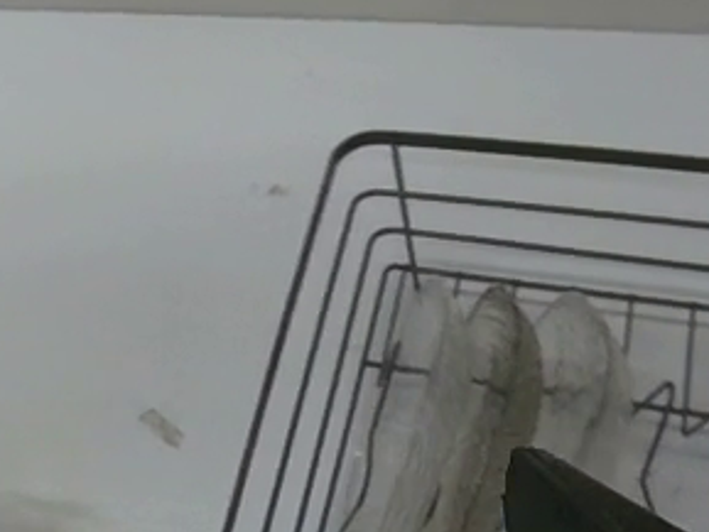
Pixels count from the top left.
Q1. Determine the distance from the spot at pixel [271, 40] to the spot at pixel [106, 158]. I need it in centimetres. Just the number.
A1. 14.0

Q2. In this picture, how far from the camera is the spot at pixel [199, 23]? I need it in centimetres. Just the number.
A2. 69.3

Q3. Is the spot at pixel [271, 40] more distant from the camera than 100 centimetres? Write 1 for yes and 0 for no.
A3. 0

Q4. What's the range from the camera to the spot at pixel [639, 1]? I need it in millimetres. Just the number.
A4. 622

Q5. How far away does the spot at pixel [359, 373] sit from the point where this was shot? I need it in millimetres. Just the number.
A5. 535

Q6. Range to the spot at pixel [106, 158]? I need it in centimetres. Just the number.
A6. 63.8

